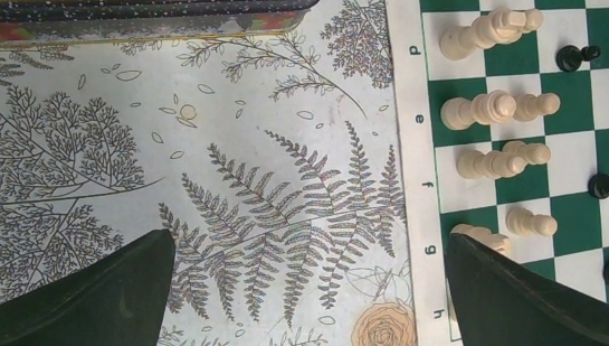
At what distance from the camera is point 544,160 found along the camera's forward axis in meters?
0.251

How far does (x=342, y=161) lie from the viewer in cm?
25.4

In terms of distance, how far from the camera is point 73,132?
8.86 inches

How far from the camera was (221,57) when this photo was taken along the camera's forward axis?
0.786 feet

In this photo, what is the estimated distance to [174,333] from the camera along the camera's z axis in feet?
0.777

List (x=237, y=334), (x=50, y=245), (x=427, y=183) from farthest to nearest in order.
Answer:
1. (x=427, y=183)
2. (x=237, y=334)
3. (x=50, y=245)

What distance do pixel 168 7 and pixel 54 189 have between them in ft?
0.336

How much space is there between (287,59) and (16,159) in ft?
0.444

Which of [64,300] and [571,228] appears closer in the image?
[64,300]

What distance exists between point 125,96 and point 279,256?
0.108 meters

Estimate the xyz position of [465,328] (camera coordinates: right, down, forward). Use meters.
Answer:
(0.044, 0.042, 0.128)

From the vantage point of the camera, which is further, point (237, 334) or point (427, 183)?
point (427, 183)

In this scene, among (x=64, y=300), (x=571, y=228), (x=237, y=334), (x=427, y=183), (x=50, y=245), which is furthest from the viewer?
(x=571, y=228)

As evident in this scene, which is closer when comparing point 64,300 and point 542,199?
point 64,300

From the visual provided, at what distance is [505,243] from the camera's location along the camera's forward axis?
9.33 inches

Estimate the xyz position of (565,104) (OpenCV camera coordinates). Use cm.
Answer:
(15.8, -4.1, 28.4)

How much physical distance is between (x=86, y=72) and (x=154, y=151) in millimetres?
47

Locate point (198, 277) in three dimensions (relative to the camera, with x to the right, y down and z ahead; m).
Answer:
(-0.052, 0.052, 0.239)

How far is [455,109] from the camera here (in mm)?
255

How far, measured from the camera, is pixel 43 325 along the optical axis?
0.079 meters

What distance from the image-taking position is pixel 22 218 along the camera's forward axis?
22.1 cm

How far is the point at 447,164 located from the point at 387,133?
0.130ft

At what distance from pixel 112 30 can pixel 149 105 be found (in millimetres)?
38
